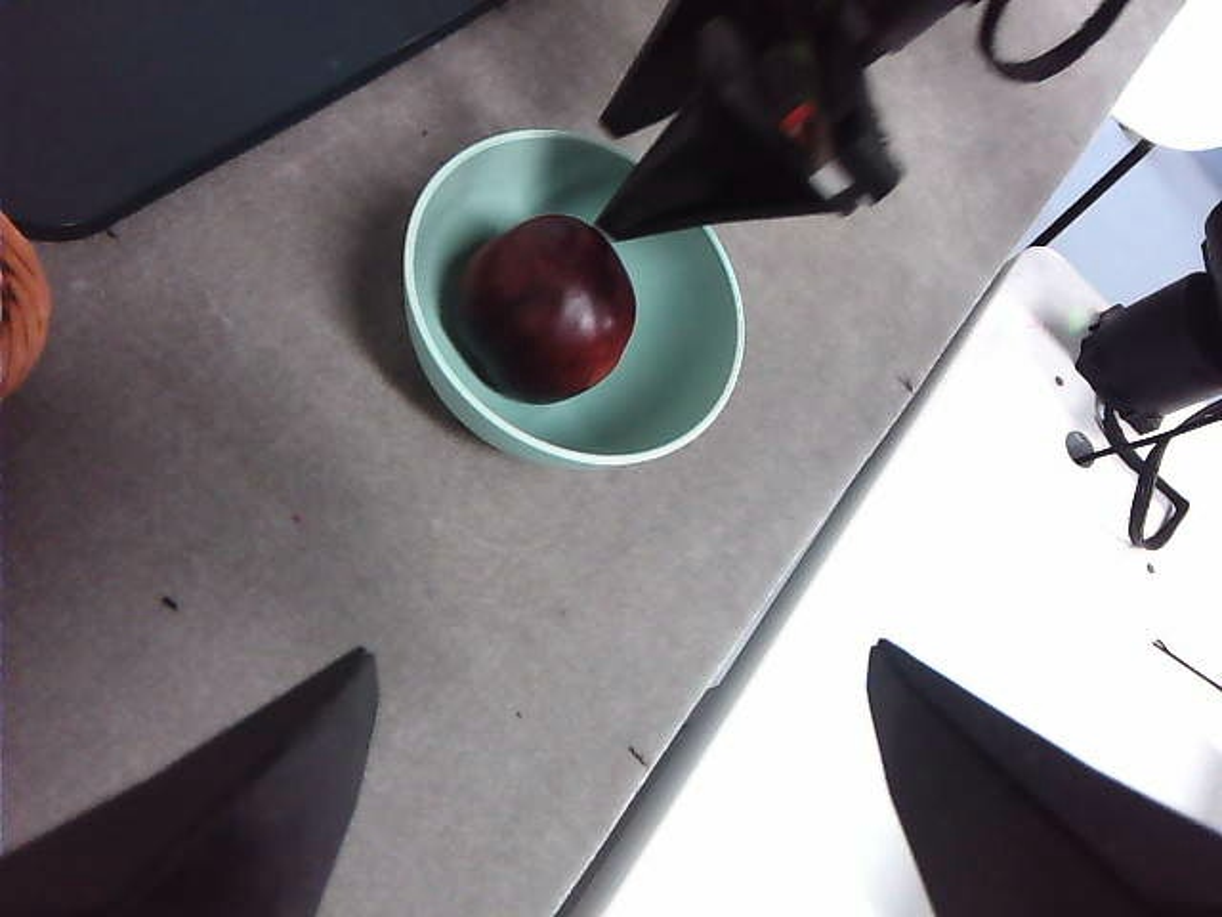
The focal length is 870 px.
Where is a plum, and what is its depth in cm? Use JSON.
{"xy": [548, 308], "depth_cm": 28.0}
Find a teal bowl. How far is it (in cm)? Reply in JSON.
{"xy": [678, 365], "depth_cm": 32.7}
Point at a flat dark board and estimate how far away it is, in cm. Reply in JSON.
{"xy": [155, 98], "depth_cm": 29.6}
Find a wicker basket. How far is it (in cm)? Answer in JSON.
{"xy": [10, 308], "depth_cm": 20.6}
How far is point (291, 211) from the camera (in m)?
0.310
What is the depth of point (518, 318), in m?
0.281
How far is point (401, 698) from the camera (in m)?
0.279
